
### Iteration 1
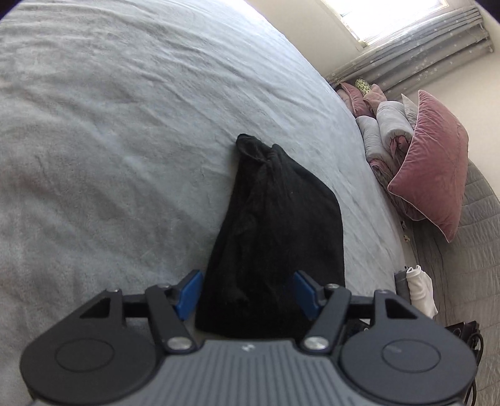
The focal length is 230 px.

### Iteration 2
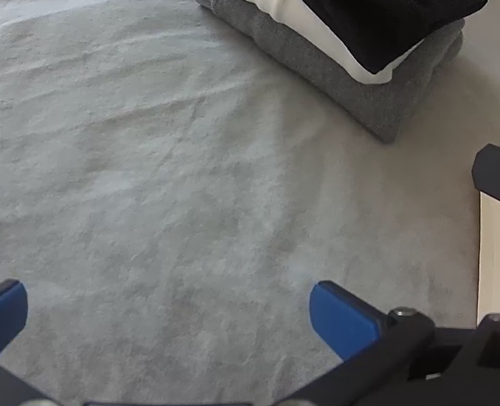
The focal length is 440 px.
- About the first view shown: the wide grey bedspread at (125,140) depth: 143mm
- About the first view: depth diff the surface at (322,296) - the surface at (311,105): -471mm
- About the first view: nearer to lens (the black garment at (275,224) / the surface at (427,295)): The black garment at (275,224)
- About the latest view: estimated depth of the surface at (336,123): 292mm
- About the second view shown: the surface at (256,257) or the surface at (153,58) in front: The surface at (256,257)
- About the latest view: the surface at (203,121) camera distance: 272mm
